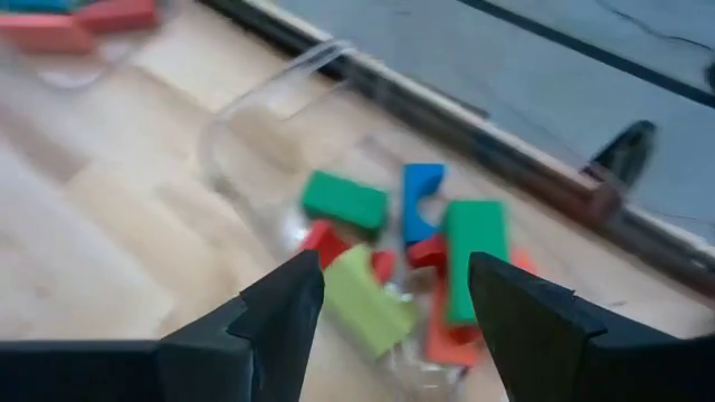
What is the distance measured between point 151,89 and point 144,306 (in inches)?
8.14

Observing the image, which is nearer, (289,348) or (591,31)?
(289,348)

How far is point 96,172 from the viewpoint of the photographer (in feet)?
0.997

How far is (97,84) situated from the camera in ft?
1.133

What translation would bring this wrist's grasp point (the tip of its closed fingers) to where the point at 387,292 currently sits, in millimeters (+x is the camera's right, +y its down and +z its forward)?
(2, 35, 113)

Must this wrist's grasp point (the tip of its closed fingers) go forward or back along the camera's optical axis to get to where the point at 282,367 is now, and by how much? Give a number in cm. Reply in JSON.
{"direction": "back", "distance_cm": 3.6}

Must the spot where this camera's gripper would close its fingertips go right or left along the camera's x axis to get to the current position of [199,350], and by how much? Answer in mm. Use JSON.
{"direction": "left", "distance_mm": 32}

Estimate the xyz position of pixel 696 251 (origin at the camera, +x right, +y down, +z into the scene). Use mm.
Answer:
(234, 34, 254)

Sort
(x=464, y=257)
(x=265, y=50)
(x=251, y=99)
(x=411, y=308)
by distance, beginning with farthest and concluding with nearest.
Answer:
(x=265, y=50)
(x=251, y=99)
(x=411, y=308)
(x=464, y=257)

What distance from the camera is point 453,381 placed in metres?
0.229

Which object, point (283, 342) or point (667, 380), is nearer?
point (667, 380)

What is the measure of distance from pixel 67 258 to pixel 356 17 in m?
0.341

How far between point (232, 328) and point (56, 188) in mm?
335

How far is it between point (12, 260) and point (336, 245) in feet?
0.817

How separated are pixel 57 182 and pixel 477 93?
37.7cm

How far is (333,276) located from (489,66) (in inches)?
10.49

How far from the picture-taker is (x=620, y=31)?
383mm

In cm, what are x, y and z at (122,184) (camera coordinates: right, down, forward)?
(-20.3, -1.6, 29.9)

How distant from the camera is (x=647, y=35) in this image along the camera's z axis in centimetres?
38.2

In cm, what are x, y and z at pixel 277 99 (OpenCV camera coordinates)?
(-8.2, -9.7, 33.8)

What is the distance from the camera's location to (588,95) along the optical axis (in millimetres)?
343

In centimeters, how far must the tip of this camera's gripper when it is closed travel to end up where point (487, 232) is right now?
9.1

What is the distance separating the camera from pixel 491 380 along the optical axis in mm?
222

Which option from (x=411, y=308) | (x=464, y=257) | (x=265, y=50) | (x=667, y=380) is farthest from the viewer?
(x=265, y=50)

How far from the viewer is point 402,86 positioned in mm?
321

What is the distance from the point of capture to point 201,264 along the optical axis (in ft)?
0.889

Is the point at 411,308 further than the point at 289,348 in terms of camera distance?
Yes
